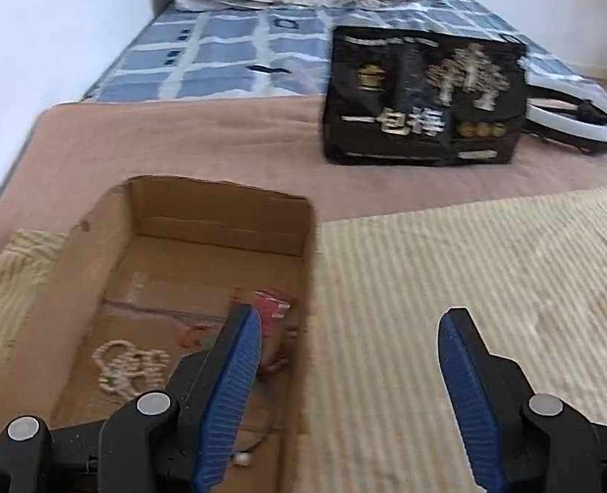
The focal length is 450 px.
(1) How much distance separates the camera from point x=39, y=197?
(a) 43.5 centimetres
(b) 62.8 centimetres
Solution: a
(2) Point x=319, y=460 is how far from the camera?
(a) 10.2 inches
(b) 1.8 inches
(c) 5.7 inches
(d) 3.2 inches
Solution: a
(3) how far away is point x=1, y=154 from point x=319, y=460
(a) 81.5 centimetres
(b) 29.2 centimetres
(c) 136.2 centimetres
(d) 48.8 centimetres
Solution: d
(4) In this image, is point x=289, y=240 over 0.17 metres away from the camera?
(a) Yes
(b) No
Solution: a
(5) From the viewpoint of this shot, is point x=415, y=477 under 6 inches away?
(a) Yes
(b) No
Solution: b
